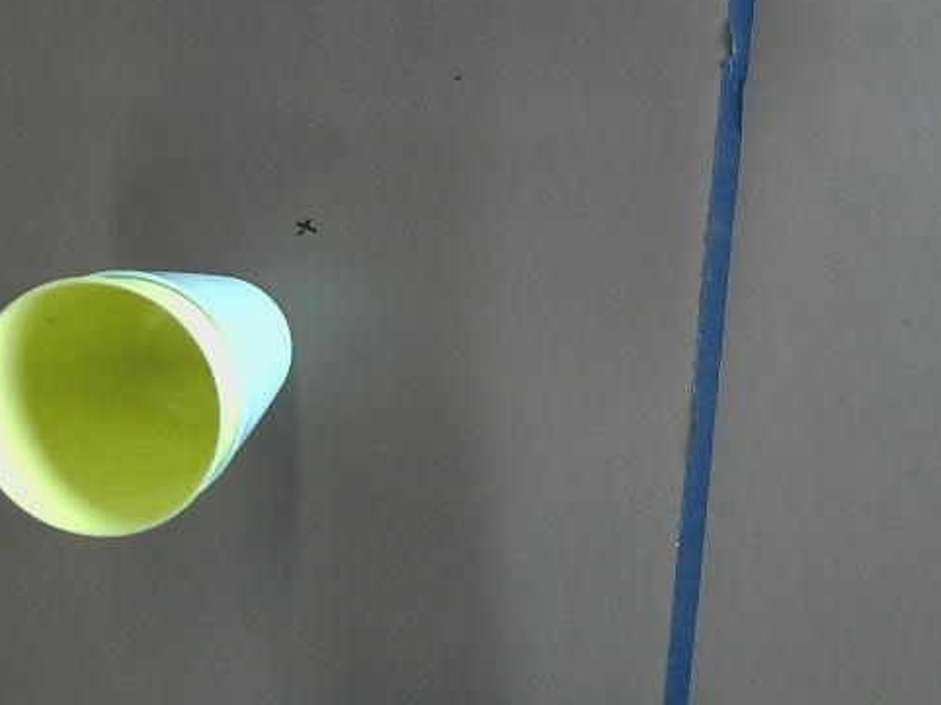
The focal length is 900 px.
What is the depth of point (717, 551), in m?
0.37
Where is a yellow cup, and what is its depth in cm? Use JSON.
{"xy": [102, 405], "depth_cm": 32.0}
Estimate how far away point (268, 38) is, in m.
0.36
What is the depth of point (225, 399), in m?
0.28
